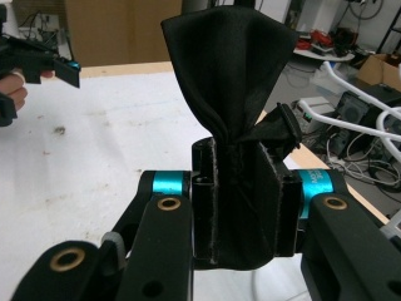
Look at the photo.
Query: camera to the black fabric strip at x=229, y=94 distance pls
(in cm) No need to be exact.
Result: 9
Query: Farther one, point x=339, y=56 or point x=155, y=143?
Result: point x=339, y=56
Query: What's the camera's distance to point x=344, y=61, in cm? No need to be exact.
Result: 265
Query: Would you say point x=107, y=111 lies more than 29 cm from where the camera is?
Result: yes
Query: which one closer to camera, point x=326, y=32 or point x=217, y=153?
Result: point x=217, y=153
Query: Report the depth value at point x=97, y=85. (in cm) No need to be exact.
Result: 57
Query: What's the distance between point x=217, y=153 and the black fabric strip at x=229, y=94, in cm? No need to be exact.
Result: 2
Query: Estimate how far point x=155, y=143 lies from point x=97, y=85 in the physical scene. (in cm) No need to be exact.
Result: 22
